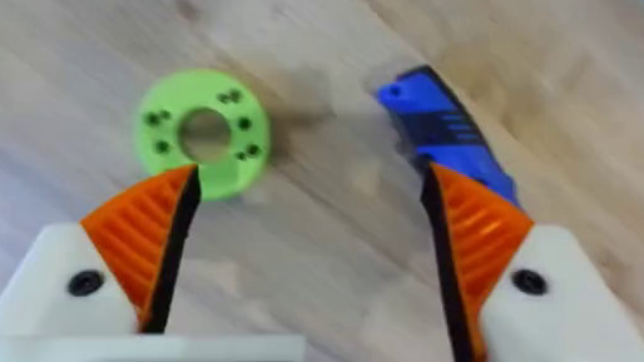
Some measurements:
Query: Please report the distance between the lens and the surface at [10, 31]. (in cm) Number only.
Result: 29.0
Query: I want to know how far the surface at [310, 231] is from the surface at [296, 74]. (in cm) Number only.
Result: 11.7
Query: Find the distance between the surface at [285, 257] and the surface at [10, 31]. (in cm) Number only.
Result: 24.3
Query: Does the surface at [455, 103] fall at a range of less than 20 centimetres from the camera? Return a boolean.
Result: false
Query: Please verify whether the lens is less than 60 centimetres from the surface at [285, 257]. Return a boolean.
Result: true
Query: Please tell me the depth of the surface at [296, 74] as seen from the camera. (in cm) Number only.
Result: 32.9
